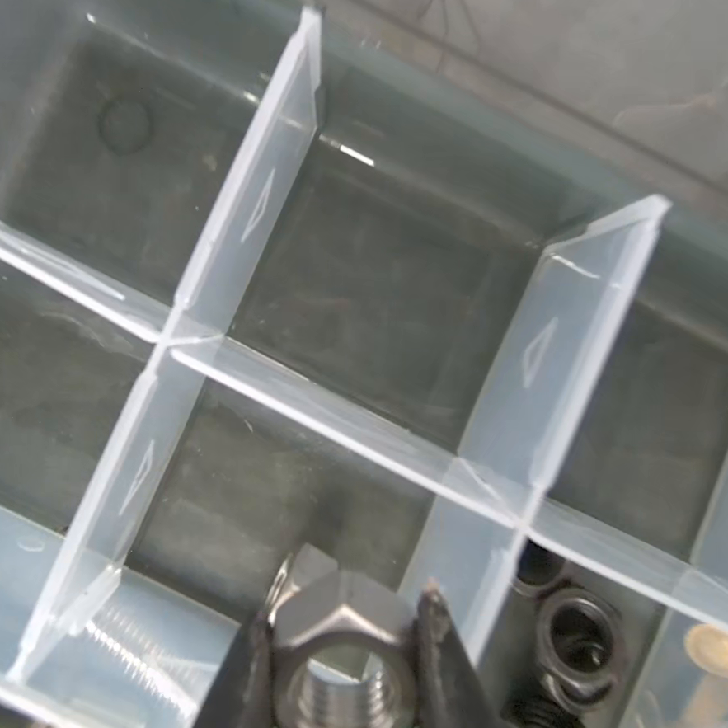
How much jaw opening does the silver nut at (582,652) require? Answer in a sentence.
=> From the image, the width of the silver nut at (582,652) is estimated at 24 millimeters.
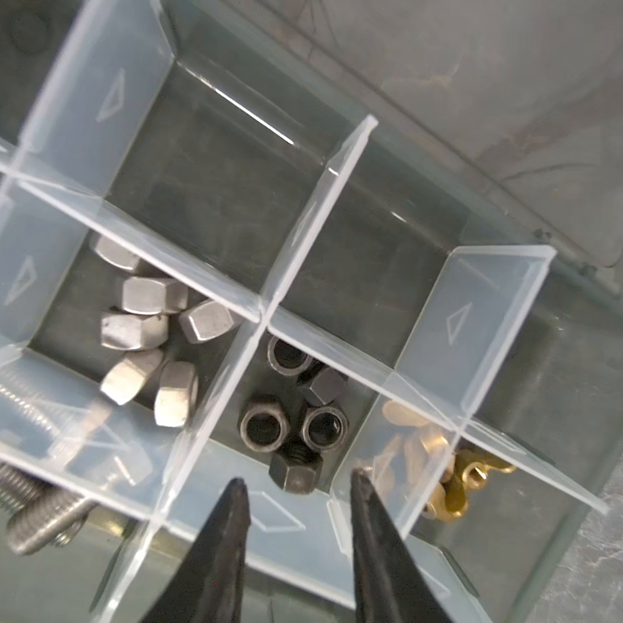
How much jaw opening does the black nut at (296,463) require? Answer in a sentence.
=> From the image, the width of the black nut at (296,463) is estimated at 21 millimeters.
